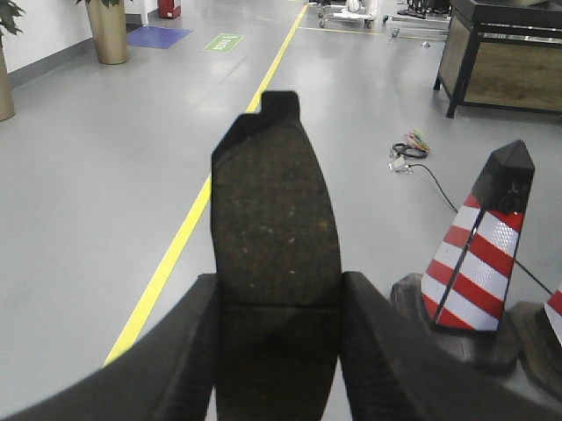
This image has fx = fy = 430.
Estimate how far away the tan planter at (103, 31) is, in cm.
340.1
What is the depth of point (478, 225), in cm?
117.8
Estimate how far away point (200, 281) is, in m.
0.12
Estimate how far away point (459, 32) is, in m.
2.99
